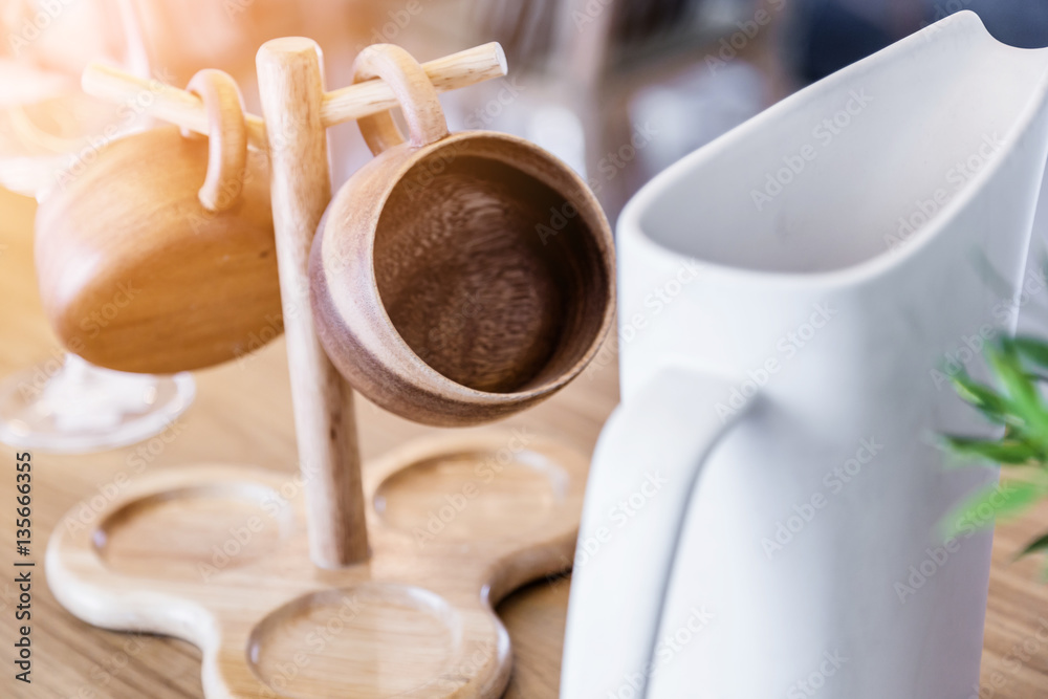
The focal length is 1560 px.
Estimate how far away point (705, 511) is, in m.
0.379
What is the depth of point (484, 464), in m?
0.608
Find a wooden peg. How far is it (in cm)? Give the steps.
Position in the image: (329, 102)
Endpoints: (87, 92), (505, 73)
Apparent size = sqrt((505 - 87)**2 + (92 - 73)**2) = 418 px
Physical size ~ 12.9 cm
Distance from the camera = focal length * physical size / apparent size = 1560 * 12.9 / 418 = 48.1 cm
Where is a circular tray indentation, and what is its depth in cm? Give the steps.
Position in the image: (195, 530)
Endpoints: (94, 545), (291, 516)
Apparent size = sqrt((291 - 94)**2 + (545 - 516)**2) = 199 px
Physical size ~ 7.2 cm
Distance from the camera = focal length * physical size / apparent size = 1560 * 7.2 / 199 = 56.4 cm
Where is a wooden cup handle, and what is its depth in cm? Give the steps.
Position in the image: (222, 138)
Endpoints: (218, 70), (225, 210)
Apparent size = sqrt((225 - 218)**2 + (210 - 70)**2) = 140 px
Physical size ~ 4.3 cm
Distance from the camera = focal length * physical size / apparent size = 1560 * 4.3 / 140 = 47.9 cm
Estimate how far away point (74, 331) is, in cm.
50.1
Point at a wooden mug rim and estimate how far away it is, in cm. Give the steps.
Position in the image: (379, 322)
Endpoints: (371, 399), (532, 144)
Apparent size = sqrt((532 - 371)**2 + (399 - 144)**2) = 302 px
Physical size ~ 8.9 cm
Distance from the camera = focal length * physical size / apparent size = 1560 * 8.9 / 302 = 46.0 cm
